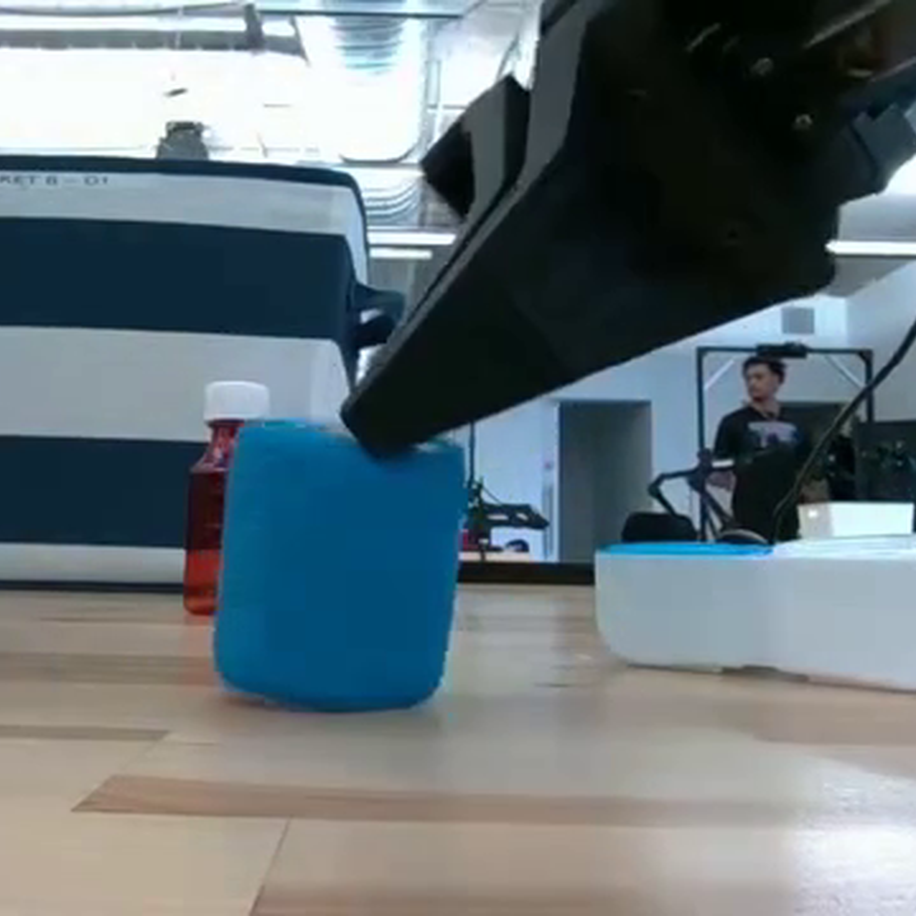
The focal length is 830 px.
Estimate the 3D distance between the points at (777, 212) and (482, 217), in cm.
5.4
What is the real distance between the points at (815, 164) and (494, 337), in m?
0.057
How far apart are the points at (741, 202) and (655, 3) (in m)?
0.053
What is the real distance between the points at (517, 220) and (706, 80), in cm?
3.5
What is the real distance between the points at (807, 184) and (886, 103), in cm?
3.6
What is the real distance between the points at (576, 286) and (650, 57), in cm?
3.8
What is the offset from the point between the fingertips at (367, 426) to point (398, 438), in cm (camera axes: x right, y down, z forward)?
0.6, 0.2, -0.4
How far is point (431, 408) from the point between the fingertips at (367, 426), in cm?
1.3
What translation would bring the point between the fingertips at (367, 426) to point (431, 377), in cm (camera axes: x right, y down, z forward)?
1.2, -0.8, -0.7
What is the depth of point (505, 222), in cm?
14.1
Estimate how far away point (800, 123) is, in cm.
12.8
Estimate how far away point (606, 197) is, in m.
0.147
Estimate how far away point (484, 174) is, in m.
0.173
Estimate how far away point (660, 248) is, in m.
0.148
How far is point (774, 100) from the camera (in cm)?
12.6
